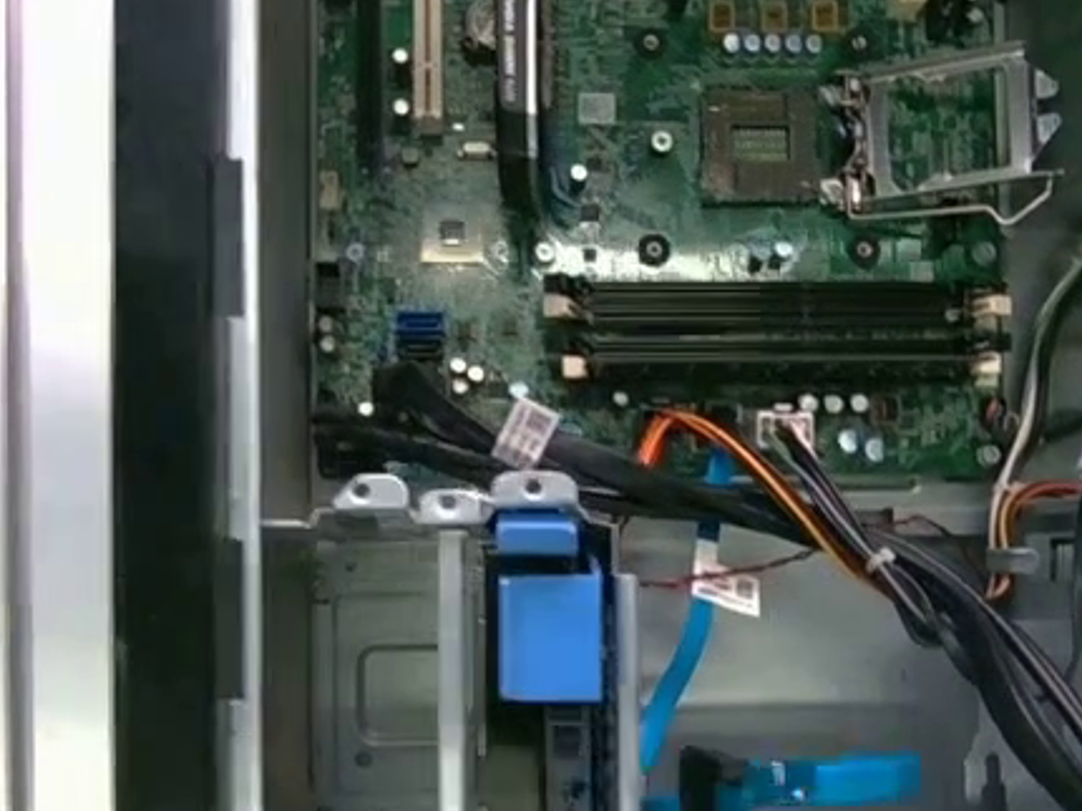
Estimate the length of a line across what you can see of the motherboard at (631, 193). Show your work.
Actual size ≈ 23.6 cm
Edges: (318, 187), (990, 200)
Size in pixels = √((990 - 318)² + (200 - 187)²) = 672 px
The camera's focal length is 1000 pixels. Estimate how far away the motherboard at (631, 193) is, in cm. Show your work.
Distance = focal length × actual size / size in pixels = 1000 × 23.6 / 672 = 35.1 cm
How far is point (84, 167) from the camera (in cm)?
37.1
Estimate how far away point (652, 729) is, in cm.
29.7
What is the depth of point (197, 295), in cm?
19.3
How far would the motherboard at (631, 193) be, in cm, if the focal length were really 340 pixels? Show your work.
Distance = focal length × actual size / size in pixels = 340 × 23.6 / 672 = 11.9 cm
